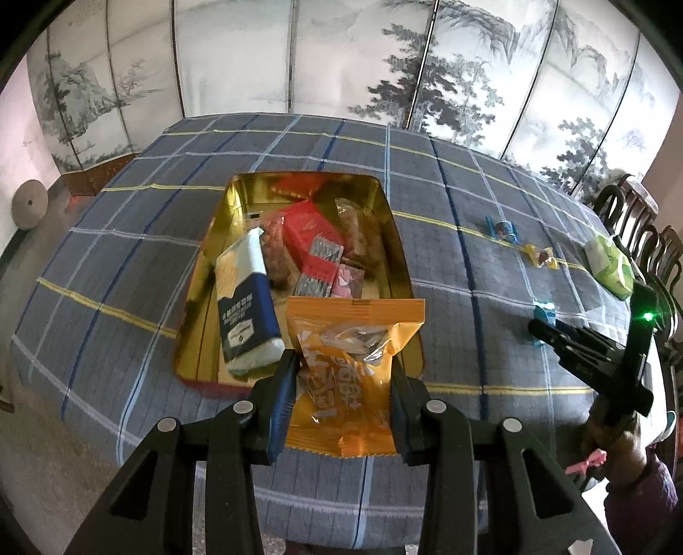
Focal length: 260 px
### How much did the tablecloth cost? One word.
Unknown

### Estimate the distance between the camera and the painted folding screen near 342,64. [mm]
I'd estimate 710 mm.

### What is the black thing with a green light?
a hand-held gripper

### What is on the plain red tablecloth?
The tablecloth isn't plain red; it's blue-grey with a plaid pattern, and holds a gold tin of packaged items.

